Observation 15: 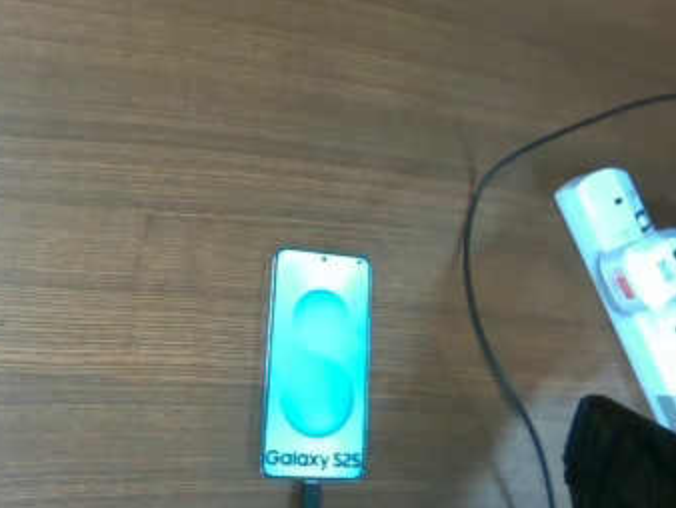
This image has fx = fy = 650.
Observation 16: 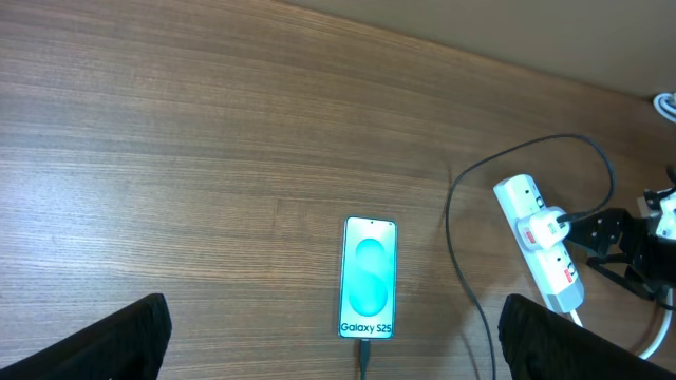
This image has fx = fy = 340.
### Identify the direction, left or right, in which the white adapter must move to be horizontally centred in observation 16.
left

